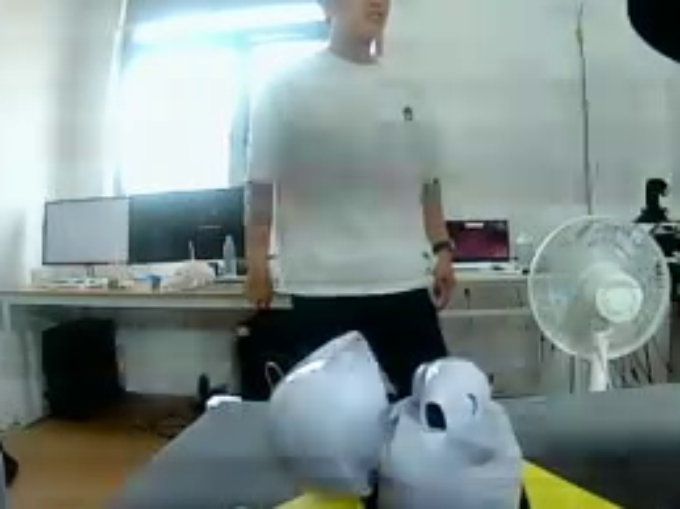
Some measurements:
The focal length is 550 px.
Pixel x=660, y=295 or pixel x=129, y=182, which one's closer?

Pixel x=660, y=295.

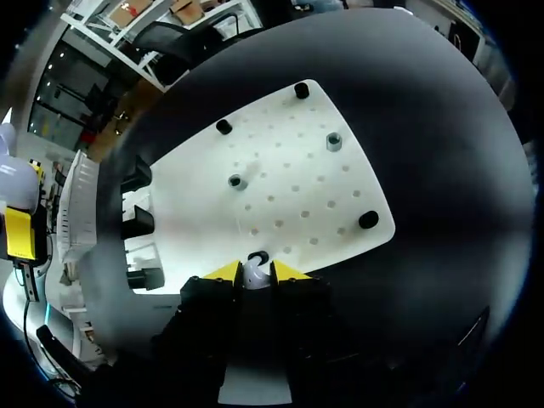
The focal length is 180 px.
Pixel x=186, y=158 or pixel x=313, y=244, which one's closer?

Pixel x=313, y=244.

